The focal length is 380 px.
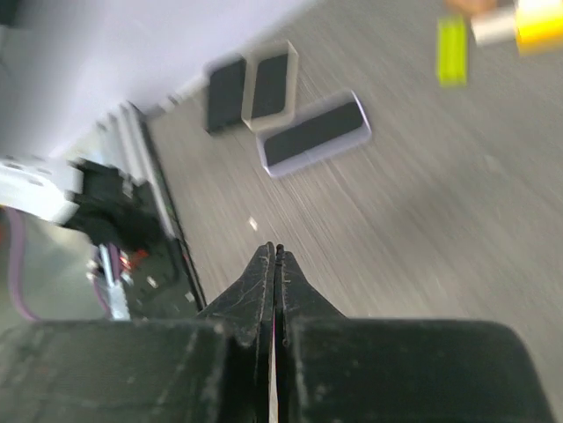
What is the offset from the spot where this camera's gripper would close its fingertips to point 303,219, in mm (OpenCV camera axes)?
(31, -7, 336)

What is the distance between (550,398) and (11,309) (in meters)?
0.759

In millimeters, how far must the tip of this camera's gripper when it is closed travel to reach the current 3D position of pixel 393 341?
117

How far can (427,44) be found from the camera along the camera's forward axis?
518mm

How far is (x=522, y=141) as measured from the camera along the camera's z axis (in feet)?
1.359

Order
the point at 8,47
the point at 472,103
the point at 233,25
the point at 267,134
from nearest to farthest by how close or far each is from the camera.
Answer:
the point at 472,103 → the point at 267,134 → the point at 8,47 → the point at 233,25

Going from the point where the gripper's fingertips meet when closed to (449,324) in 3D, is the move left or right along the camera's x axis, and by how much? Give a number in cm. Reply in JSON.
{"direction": "right", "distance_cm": 1.8}

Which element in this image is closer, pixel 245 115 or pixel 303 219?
pixel 303 219

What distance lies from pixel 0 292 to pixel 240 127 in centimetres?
52.2

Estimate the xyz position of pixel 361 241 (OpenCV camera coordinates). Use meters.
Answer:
(0.092, 0.035, 0.442)

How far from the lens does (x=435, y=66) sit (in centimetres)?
49.9

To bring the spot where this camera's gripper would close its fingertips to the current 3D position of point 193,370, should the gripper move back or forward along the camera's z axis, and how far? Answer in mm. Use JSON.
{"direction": "back", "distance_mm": 118}

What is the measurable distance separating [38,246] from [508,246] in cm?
73.2

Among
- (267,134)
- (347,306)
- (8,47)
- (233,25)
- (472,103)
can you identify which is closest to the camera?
(347,306)

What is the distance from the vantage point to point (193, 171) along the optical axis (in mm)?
602

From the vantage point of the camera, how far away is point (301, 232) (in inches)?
18.87

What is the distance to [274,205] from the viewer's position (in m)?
0.513

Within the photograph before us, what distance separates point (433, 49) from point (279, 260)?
19.53 inches

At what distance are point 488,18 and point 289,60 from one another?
0.280 metres

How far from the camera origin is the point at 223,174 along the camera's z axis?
1.882 ft

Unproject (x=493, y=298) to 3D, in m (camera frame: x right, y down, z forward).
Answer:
(0.205, 0.084, 0.364)

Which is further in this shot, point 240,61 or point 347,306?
point 240,61

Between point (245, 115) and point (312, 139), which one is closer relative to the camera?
point (312, 139)

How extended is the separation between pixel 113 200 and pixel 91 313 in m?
0.202

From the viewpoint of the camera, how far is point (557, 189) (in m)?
0.380

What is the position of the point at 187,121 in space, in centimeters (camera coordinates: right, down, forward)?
(-16.2, -15.6, 65.9)

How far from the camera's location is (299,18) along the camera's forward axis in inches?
25.61
